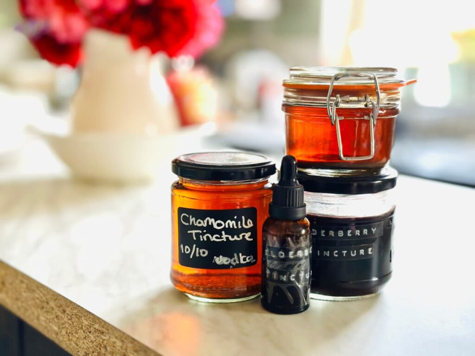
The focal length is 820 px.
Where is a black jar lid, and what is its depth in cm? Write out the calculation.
Location: (222, 166)
Endpoints: (171, 165), (275, 167)
Apparent span = √((275 - 171)² + (167 - 165)²) = 104 px
Physical span ≈ 7.1 cm
Depth = focal length · physical span / apparent span = 820 · 7.1 / 104 = 56.0 cm
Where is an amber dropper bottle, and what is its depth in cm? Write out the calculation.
Location: (286, 246)
Endpoints: (286, 314), (289, 155)
Apparent span = √((289 - 286)² + (314 - 155)²) = 159 px
Physical span ≈ 10.4 cm
Depth = focal length · physical span / apparent span = 820 · 10.4 / 159 = 53.6 cm
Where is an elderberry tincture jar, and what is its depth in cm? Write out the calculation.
Location: (350, 234)
Endpoints: (348, 299), (352, 177)
Apparent span = √((352 - 348)² + (299 - 177)²) = 122 px
Physical span ≈ 8.3 cm
Depth = focal length · physical span / apparent span = 820 · 8.3 / 122 = 55.8 cm
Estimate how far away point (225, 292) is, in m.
0.563
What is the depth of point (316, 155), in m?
0.564
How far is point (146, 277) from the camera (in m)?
0.623
